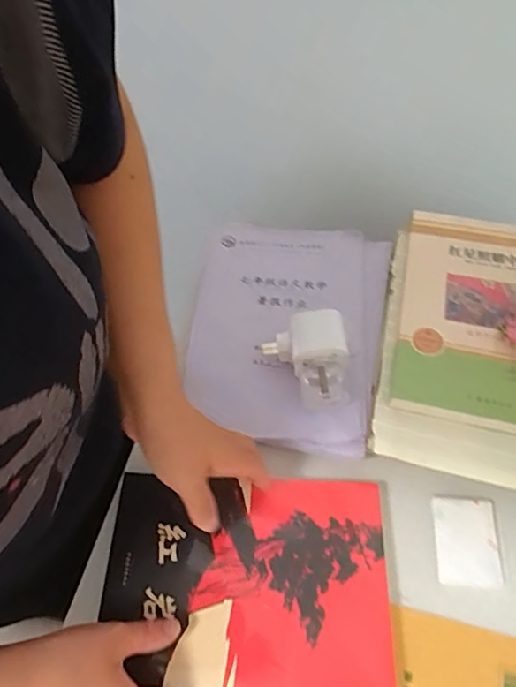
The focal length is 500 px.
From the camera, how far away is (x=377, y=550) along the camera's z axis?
421 millimetres

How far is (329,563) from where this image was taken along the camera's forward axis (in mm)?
415

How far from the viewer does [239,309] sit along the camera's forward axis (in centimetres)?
54.5

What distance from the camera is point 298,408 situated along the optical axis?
1.580 ft

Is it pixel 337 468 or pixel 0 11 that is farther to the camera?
pixel 337 468

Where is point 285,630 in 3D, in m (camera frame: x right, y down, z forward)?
(0.022, 0.223, 0.389)

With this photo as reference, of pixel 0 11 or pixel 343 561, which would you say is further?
pixel 343 561

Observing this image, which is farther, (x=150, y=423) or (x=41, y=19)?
(x=150, y=423)

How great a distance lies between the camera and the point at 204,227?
0.59m

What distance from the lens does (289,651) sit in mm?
382

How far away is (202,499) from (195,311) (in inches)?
9.44

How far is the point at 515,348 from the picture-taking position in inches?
17.63

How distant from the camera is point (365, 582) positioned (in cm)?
40.7

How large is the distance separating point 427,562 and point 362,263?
0.32 meters

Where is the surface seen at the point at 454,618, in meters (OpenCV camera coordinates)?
(0.163, 0.229, 0.416)

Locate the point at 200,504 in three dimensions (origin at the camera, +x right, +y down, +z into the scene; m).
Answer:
(-0.041, 0.113, 0.352)

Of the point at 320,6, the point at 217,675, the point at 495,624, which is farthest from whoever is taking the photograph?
the point at 495,624

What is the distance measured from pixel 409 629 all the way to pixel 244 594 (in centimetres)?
14.1

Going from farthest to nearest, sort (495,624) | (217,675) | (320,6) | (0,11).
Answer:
(495,624) → (217,675) → (320,6) → (0,11)

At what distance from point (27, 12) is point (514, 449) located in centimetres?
44.1

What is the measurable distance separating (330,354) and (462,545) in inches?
7.90

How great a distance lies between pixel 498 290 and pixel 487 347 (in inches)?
2.57

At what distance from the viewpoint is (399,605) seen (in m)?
0.42
